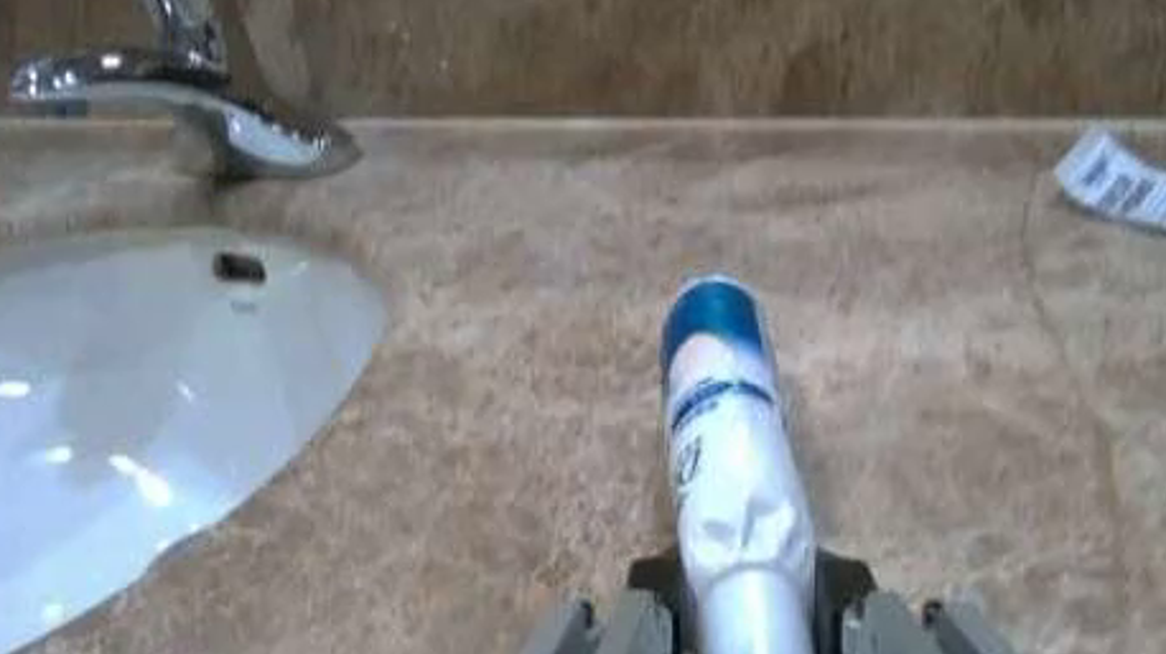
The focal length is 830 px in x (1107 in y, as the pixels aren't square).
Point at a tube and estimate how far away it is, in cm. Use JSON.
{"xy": [726, 441], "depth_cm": 21.9}
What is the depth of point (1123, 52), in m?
0.433
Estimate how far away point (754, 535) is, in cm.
19.7
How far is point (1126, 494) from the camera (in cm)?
24.9
